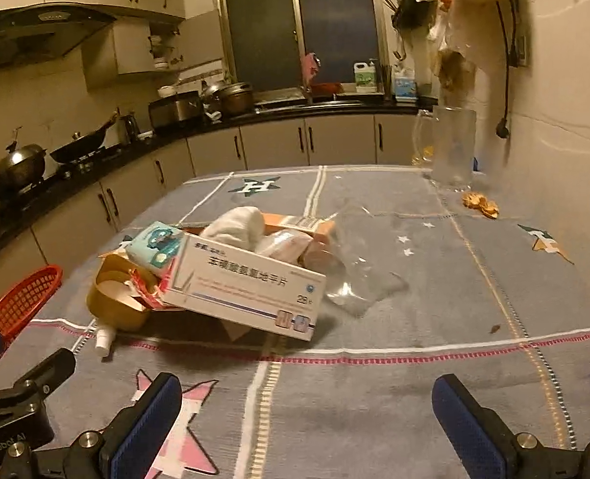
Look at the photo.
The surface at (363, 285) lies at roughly 26.6 cm from the camera.
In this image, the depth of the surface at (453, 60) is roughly 87.3 cm.
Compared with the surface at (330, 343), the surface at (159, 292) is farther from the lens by 4.7 cm.
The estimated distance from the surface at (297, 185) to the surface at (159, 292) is 35.7 cm.
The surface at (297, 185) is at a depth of 56.1 cm.
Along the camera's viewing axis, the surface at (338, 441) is 14.5 cm out.
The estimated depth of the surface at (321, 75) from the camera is 192.9 cm.
